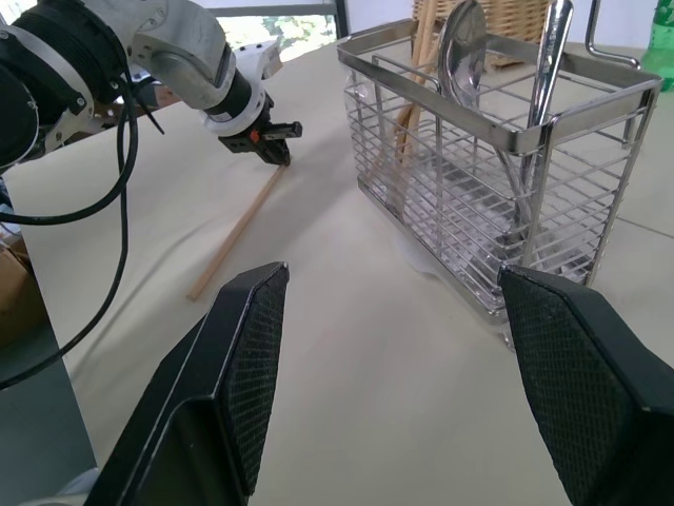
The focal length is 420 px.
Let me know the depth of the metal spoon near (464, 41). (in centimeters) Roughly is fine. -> roughly 21 cm
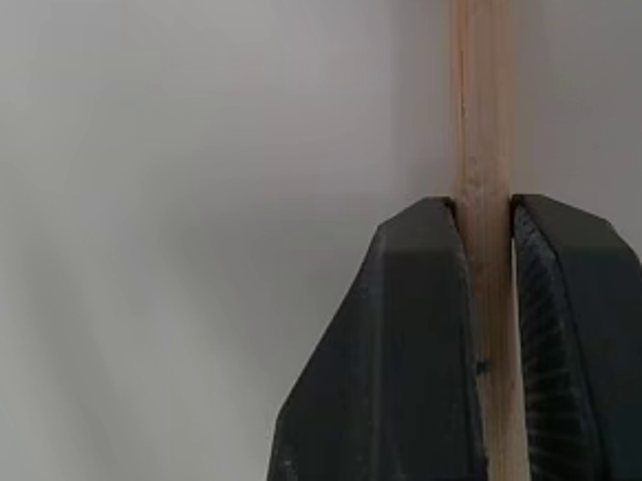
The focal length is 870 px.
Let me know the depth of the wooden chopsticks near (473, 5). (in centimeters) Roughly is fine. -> roughly 10 cm
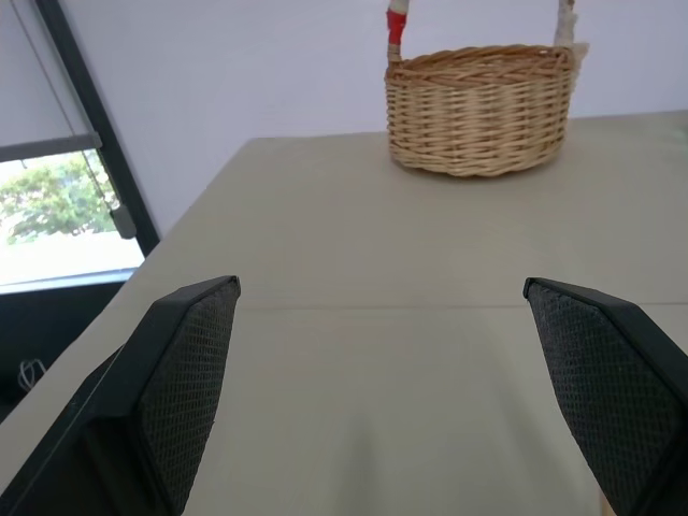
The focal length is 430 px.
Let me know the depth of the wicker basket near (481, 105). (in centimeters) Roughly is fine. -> roughly 40 cm
